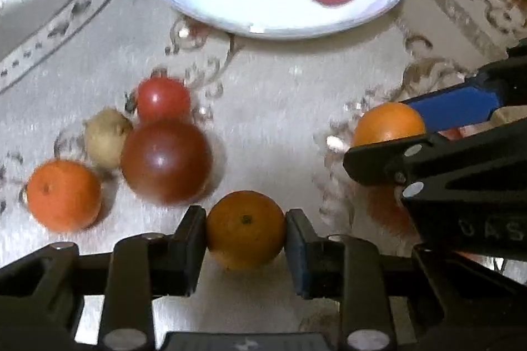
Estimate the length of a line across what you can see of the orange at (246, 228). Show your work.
Actual size ≈ 2.8 cm
Edges: (246, 190), (246, 270)
Size in pixels = 270 - 190 = 80 px
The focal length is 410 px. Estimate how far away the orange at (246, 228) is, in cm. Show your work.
Depth = focal length · actual size / size in pixels = 410 · 2.8 / 80 = 14.3 cm
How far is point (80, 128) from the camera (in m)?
0.22
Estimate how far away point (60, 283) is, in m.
0.07
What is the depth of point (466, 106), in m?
0.16
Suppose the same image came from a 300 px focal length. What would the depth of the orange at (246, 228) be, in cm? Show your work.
Depth = focal length · actual size / size in pixels = 300 · 2.8 / 80 = 10.5 cm
